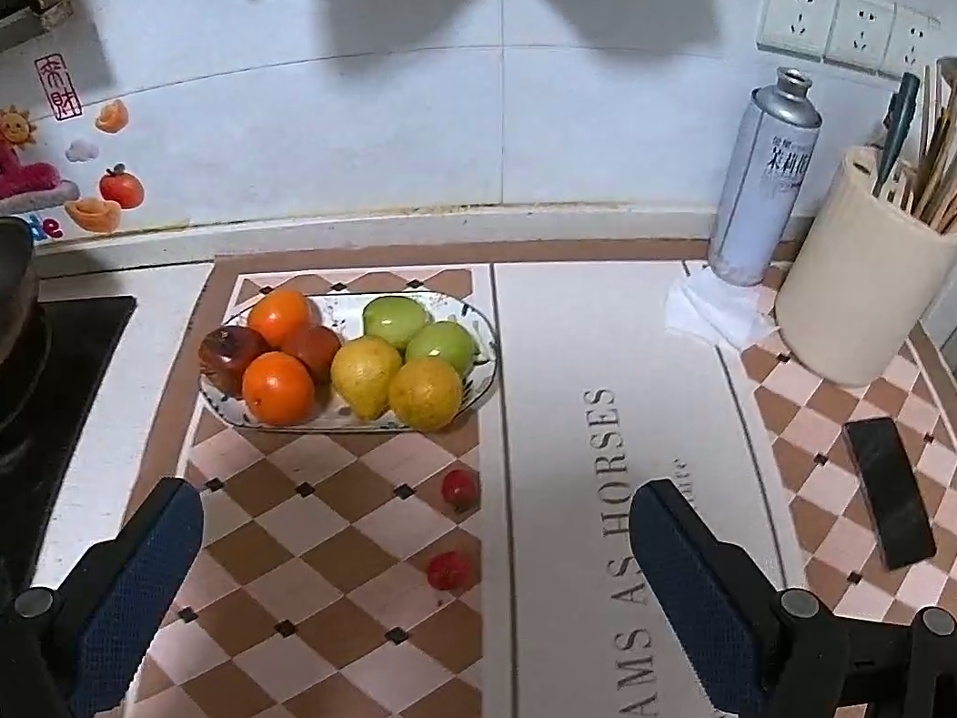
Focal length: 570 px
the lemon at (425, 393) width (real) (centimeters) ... 5.6
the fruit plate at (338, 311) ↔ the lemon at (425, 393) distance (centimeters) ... 17.8
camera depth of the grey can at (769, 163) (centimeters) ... 45.0
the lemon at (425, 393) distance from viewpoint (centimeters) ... 42.1
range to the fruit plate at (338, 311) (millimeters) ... 564
